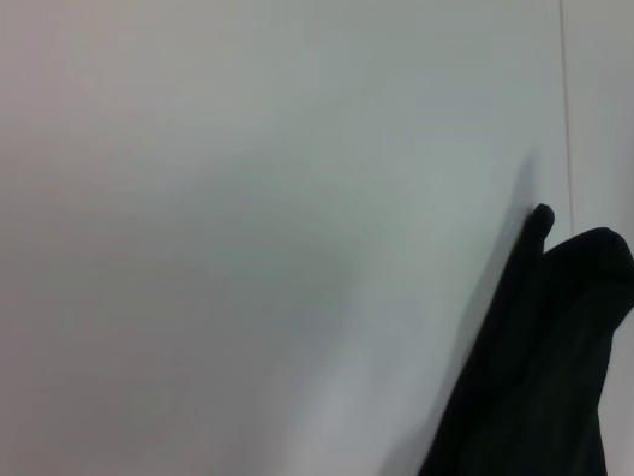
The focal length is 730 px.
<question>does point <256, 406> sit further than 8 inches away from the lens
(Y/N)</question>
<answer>N.</answer>
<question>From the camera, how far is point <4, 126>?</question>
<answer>3.5 inches.</answer>
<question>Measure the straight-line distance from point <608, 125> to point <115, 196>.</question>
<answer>20.2 inches.</answer>
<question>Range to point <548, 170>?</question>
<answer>14.6 inches.</answer>
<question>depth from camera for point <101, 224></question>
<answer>4.0 inches.</answer>
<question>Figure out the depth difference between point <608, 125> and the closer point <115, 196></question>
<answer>17.4 inches.</answer>
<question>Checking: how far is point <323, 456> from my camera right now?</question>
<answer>6.5 inches.</answer>
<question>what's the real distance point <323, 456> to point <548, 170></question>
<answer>9.9 inches.</answer>
